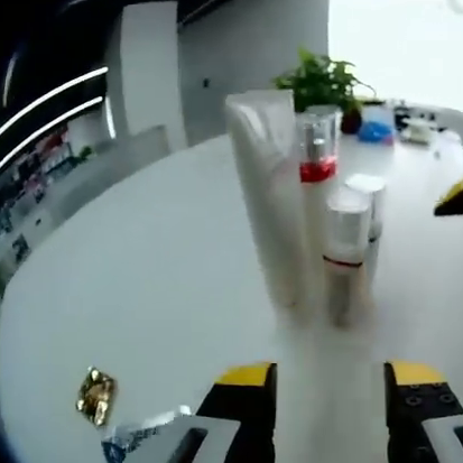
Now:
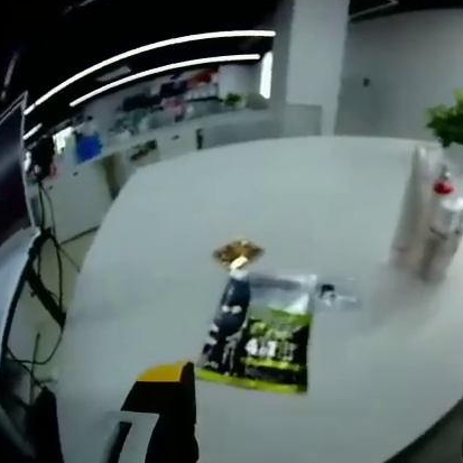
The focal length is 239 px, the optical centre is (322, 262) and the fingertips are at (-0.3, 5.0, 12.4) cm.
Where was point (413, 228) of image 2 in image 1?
[292, 267]
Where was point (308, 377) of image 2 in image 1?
out of view
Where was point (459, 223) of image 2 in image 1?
[371, 222]
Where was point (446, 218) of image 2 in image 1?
[348, 228]
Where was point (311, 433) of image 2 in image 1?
out of view
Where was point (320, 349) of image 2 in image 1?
out of view
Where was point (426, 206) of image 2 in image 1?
[300, 220]
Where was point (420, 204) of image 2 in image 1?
[288, 222]
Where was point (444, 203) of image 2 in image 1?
[333, 201]
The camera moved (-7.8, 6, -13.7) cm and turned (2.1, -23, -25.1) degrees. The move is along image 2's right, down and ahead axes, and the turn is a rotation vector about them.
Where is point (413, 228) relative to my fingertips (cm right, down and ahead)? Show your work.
Match in image 1: (292, 267)
Lens distortion: small
Corrected for the turn = (292, 267) rotated by (-2.1, 23, 25.1) degrees = (385, 284)
Parallax in y = 284 - 228 = 56 px
Pixels from centre = 284 - 262 = 22 px
Depth = (focal length * move down - pixels from centre * move ahead) / parallax = (239 * 6 - 22 * (-13.7)) / 56 = (1434 - (-301.4)) / 56 = 1735.4 / 56 = 31.0 cm
Right of the camera: about 12.4 cm
Down from the camera: about -4.7 cm
From the fingertips = (right, down, depth) - fingertips = (12.4, -4.7, 31.0) - (-0.3, 5.0, 12.4) = (12.7, -9.7, 18.6) cm
Between the fingers? no
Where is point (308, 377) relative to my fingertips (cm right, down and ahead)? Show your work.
Match in image 1: out of view, so can't triangulate
Estimated depth: about 21.4 cm
Right of the camera: about -1.4 cm
Down from the camera: about 11.2 cm
From the fingertips = (right, down, depth) - fingertips = (-1.4, 11.2, 21.4) - (-0.3, 5.0, 12.4) = (-1.1, 6.2, 9.0) cm
Between the fingers? no
